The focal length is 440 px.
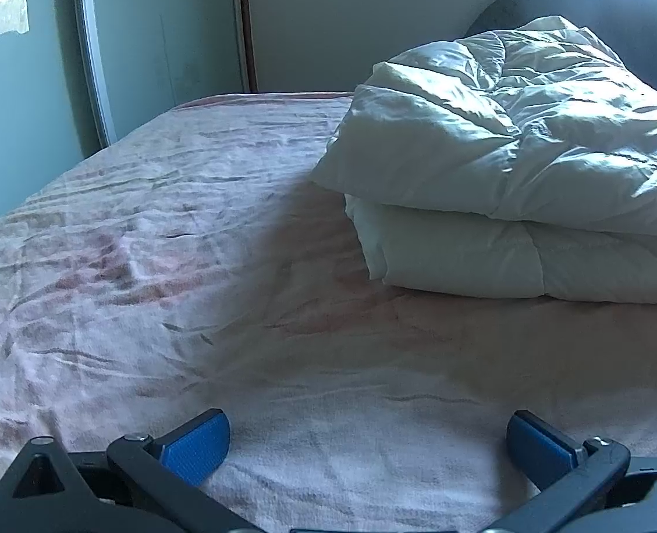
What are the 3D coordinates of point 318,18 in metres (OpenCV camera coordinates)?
(-0.056, -0.868, 1.342)

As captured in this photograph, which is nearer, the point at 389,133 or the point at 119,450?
the point at 119,450

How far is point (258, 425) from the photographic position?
0.487 feet

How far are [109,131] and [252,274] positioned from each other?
0.807 metres

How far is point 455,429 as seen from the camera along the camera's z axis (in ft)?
0.462

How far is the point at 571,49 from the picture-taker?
32.7 cm

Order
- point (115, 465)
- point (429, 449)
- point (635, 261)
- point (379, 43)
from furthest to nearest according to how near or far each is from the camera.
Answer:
1. point (379, 43)
2. point (635, 261)
3. point (429, 449)
4. point (115, 465)

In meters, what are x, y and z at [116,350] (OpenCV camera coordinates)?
(-0.100, 0.037, 0.184)

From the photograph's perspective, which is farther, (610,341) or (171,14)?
(171,14)

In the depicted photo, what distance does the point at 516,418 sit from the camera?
129 millimetres

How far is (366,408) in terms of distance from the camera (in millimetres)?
152

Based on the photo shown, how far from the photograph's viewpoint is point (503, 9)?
116.7 centimetres

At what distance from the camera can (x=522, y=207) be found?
0.181 m

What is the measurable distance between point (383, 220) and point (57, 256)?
0.751 feet

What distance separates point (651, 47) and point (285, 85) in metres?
1.318

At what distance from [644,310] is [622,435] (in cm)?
8.8

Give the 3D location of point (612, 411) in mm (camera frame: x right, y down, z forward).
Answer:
(111, 55, 138)

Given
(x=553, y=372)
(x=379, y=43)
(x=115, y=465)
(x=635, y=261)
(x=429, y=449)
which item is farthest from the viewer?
(x=379, y=43)

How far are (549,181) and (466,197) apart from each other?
3.9cm

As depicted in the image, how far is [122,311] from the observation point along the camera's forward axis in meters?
0.210

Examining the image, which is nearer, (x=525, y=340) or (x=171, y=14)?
(x=525, y=340)

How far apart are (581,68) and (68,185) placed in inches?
19.87

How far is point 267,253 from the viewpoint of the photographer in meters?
0.252
